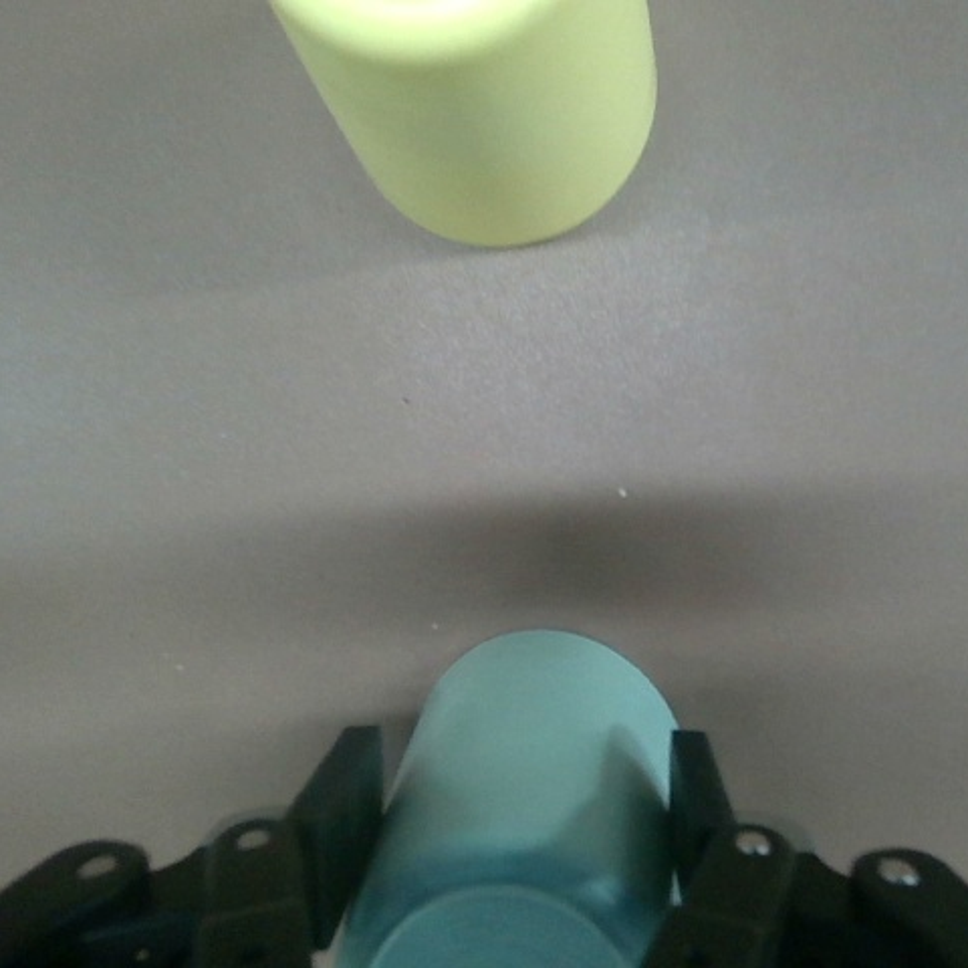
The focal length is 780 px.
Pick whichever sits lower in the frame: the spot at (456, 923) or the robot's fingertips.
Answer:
The spot at (456, 923)
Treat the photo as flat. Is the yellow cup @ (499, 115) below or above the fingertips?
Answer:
Above
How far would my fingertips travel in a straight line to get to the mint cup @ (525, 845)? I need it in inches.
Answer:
Around 1.8 inches
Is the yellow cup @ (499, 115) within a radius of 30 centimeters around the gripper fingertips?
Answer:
Yes
